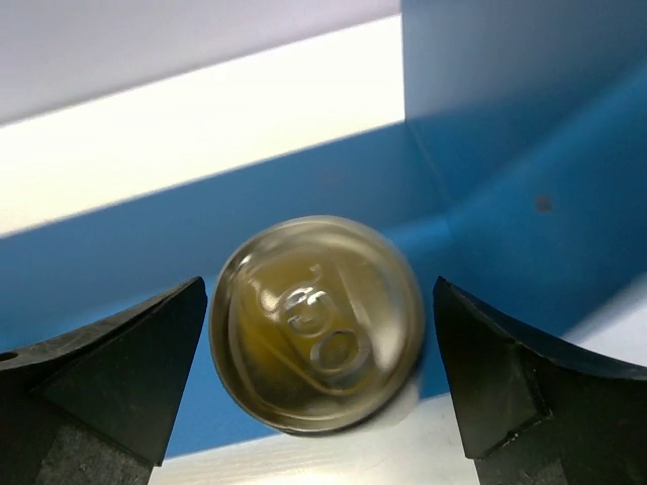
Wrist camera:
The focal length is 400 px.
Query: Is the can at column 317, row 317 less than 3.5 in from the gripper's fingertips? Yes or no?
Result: Yes.
